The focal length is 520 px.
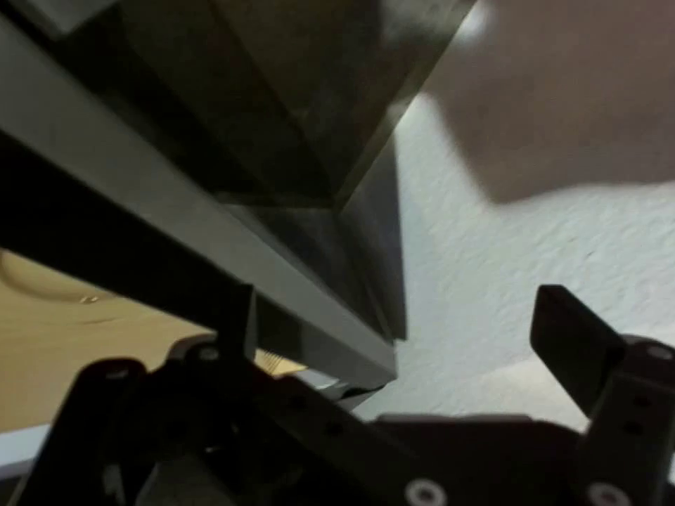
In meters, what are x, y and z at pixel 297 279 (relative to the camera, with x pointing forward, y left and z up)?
(0.235, 0.019, -0.012)

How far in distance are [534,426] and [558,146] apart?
0.766ft

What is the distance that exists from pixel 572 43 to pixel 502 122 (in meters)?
0.059

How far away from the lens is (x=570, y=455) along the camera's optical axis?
3.50 inches

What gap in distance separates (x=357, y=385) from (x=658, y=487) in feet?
1.051

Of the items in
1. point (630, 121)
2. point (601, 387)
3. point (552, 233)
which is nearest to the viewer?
point (601, 387)

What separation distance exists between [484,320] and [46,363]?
1.699 ft

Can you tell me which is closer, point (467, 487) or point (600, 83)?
point (467, 487)

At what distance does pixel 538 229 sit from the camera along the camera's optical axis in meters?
0.314

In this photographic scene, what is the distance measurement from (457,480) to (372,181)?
0.405m

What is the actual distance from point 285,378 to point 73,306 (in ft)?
1.885

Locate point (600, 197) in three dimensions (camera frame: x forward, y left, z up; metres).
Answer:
(0.277, -0.135, 0.029)

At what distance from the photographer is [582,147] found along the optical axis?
0.928 ft

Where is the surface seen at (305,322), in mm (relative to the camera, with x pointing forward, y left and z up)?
(250, 16, -34)

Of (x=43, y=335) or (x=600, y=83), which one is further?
(x=43, y=335)

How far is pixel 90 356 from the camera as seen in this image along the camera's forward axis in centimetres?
61.8

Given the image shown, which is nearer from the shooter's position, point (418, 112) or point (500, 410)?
point (500, 410)

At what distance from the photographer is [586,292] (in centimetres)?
29.2

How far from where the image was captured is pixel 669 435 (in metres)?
0.088

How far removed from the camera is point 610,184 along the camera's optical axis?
0.893 feet

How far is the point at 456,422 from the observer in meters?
0.098

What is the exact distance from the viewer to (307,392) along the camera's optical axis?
0.094 metres

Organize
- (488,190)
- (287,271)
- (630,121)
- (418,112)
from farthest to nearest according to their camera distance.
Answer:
(418,112) → (488,190) → (630,121) → (287,271)
